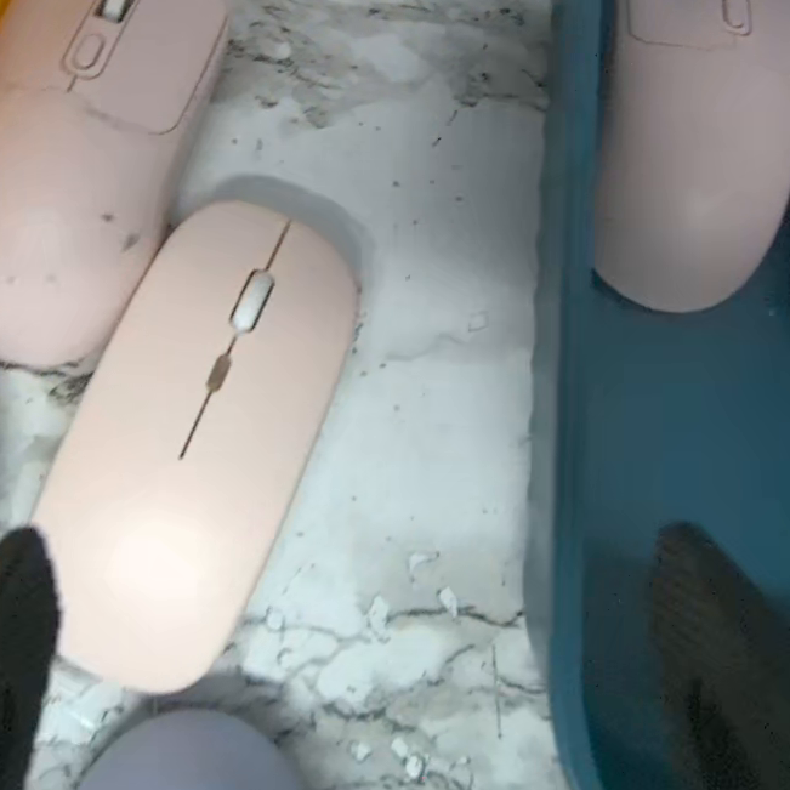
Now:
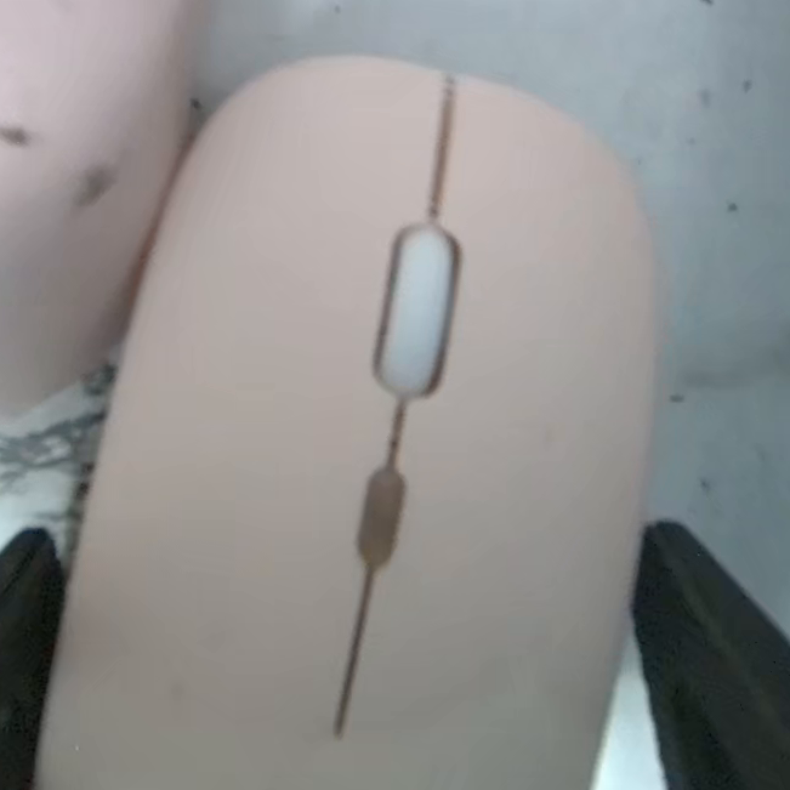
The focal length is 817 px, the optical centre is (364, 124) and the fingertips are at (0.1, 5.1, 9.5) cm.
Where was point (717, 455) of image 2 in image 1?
[402, 393]
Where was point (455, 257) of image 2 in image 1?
[271, 283]
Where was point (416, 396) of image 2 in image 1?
[244, 331]
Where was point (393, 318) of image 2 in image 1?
[241, 303]
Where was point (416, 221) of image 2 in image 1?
[259, 268]
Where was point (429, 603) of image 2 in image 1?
[232, 412]
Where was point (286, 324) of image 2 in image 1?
[194, 302]
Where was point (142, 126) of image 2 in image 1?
[150, 223]
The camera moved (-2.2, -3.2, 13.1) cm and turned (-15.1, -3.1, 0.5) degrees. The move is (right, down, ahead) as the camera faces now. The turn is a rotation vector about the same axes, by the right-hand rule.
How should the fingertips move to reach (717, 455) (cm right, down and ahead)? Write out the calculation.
Same point in image 1: (402, 393)
Lens distortion: small
Corrected for the turn = (402, 393) rotated by (15.1, 3.1, -0.5) degrees = (445, 169)
Parallax in y = 169 - 455 = -286 px
Pixels from centre = 169 - 124 = 45 px
Depth = (focal length × move down - pixels from centre × move ahead) / parallax = (817 × (-3.2) - 45 × 13.1) / (-286) = (-2614.4 - 589.5) / (-286) = -3203.9 / (-286) = 11.2 cm
Right of the camera ≈ 4.9 cm
Down from the camera ≈ 4.2 cm
Offset = (right, down, depth) - fingertips = (4.9, 4.2, 11.2) - (0.1, 5.1, 9.5) = (4.8, -0.9, 1.7) cm
Would closing now pinch that exact spot? no
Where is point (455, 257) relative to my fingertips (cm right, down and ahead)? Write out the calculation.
Same point in image 1: (271, 283)
Lens distortion: small, but non-square pixels can throw off triangulation
Depth ≈ 8.0 cm
Right of the camera = (x - centre x) × depth / focal length = (455 - 364) × 8.0 / 817 = 0.9 cm
Down from the camera = (y - centre y) × depth / focal length = (257 - 124) × 8.0 / 817 = 1.3 cm
Offset = (right, down, depth) - fingertips = (0.9, 1.3, 8.0) - (0.1, 5.1, 9.5) = (0.8, -3.8, -1.5) cm
Would closing now pinch that exact spot? no
